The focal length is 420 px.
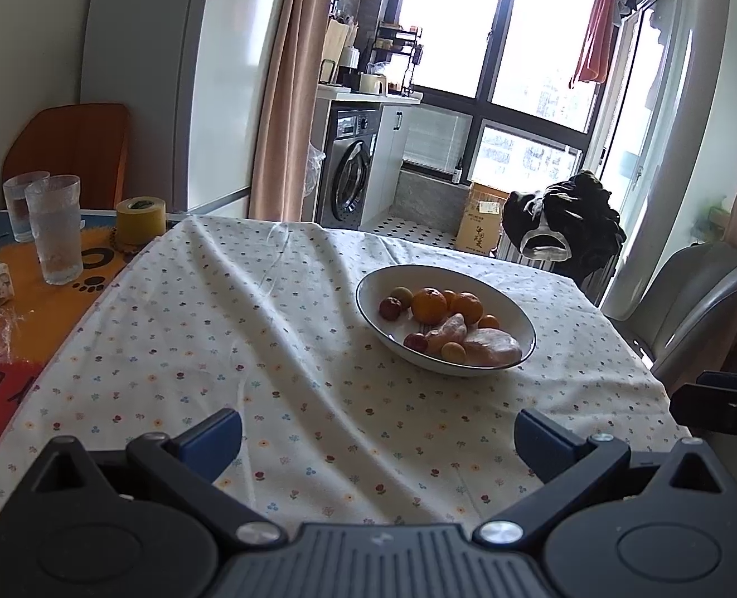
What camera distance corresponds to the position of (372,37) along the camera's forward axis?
257.6cm

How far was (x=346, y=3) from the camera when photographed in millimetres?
2435

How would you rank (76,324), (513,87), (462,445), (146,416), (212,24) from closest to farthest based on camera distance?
(146,416), (462,445), (76,324), (212,24), (513,87)

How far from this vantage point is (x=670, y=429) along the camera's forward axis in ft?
1.262

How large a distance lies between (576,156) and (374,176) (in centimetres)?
145.9

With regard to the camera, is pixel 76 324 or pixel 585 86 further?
pixel 585 86

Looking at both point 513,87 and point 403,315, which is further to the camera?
point 513,87

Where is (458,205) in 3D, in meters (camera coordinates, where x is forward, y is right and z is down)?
(2.895, 0.645, -0.676)

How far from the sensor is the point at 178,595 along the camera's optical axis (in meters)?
0.039

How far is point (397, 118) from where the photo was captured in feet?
8.116

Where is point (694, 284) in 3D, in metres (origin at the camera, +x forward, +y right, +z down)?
(1.014, 1.031, -0.057)

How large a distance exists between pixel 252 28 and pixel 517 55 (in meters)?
2.152

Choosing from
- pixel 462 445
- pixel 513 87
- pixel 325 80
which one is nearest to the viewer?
pixel 462 445

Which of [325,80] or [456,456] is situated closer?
[456,456]

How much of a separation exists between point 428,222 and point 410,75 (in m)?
1.114

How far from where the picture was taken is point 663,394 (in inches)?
17.34

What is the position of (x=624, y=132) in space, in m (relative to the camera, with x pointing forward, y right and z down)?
(1.819, 1.385, -0.928)

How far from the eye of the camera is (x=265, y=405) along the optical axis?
0.338 m

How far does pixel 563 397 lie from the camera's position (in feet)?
1.355

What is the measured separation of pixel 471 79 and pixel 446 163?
0.676 meters

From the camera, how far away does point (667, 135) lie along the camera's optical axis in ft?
3.576

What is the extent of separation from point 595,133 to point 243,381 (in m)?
2.829

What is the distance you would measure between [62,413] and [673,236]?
1655 millimetres
